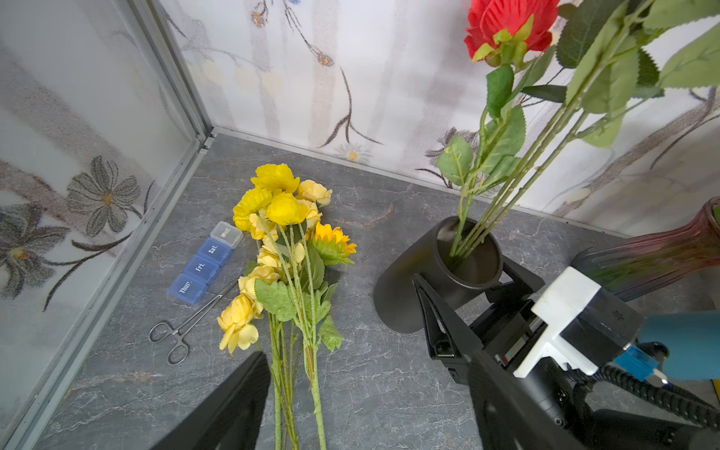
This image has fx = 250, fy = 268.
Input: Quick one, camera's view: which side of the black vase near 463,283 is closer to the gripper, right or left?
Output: left
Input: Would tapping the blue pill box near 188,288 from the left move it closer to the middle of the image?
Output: yes
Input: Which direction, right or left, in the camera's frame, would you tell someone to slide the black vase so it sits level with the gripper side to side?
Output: left
